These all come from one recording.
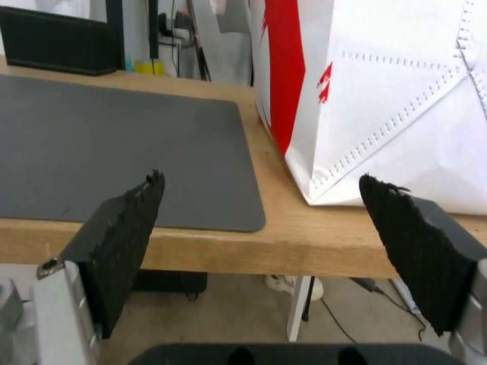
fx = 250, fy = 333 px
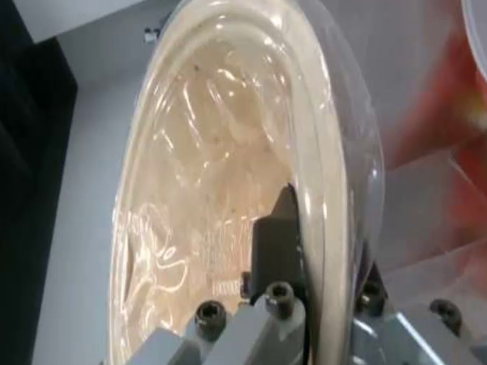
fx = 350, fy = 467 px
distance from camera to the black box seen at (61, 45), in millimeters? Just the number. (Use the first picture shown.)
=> 563
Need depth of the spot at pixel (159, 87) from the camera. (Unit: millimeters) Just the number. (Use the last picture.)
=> 178
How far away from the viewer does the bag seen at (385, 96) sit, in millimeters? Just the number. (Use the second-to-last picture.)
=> 181
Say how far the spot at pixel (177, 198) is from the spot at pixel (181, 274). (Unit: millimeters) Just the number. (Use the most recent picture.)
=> 31
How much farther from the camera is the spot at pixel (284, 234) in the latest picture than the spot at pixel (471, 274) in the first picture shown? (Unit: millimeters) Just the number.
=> 36
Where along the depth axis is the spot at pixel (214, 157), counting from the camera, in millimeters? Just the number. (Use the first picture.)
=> 267
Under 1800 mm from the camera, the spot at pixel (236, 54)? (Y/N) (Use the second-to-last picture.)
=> N
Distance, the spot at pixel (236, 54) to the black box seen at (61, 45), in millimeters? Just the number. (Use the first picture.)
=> 2064
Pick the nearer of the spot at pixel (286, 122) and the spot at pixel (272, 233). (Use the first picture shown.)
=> spot at pixel (272, 233)
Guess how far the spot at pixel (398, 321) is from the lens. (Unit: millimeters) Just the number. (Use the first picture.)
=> 1246
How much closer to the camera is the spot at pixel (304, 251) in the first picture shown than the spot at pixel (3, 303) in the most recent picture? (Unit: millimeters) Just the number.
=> 2762
